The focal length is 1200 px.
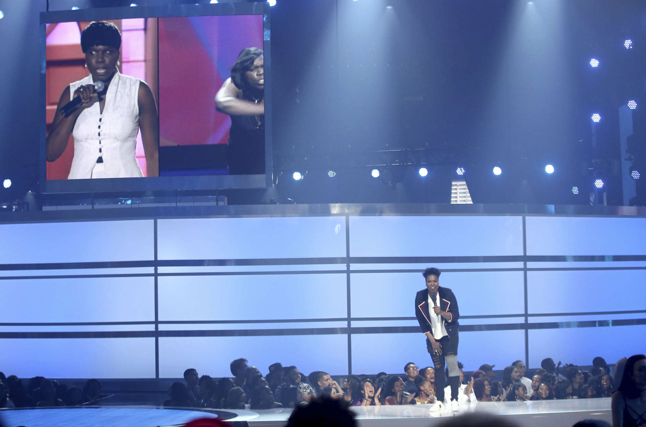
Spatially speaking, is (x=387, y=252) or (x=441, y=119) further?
(x=441, y=119)

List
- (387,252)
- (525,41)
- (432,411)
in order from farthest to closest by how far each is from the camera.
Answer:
(525,41), (387,252), (432,411)

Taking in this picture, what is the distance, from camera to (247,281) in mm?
16047

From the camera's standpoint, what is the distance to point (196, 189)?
1736 cm

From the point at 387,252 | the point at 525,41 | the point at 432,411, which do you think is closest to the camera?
the point at 432,411

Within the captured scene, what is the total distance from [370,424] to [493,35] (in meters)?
16.0

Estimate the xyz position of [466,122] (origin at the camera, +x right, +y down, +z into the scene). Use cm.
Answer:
(305, -193, 2547)

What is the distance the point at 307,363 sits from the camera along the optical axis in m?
15.9

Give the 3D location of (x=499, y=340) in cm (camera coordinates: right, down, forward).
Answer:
(239, 172, 1616)

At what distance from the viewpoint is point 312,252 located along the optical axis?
16.1 metres

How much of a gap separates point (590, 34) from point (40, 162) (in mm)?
12235

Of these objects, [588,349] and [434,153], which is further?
[434,153]

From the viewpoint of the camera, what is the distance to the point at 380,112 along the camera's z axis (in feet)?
82.9

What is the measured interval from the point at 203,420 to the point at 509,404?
999cm

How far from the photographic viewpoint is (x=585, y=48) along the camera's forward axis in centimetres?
2470

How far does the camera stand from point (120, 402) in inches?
600

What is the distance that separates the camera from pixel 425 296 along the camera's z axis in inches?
502

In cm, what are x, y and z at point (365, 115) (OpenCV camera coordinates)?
(89, -207, 2522)

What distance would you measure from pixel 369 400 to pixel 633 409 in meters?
6.74

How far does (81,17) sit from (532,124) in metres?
11.1

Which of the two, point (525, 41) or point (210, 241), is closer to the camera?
point (210, 241)

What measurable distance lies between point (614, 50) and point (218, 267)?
11918 mm

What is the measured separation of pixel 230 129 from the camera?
17187 mm
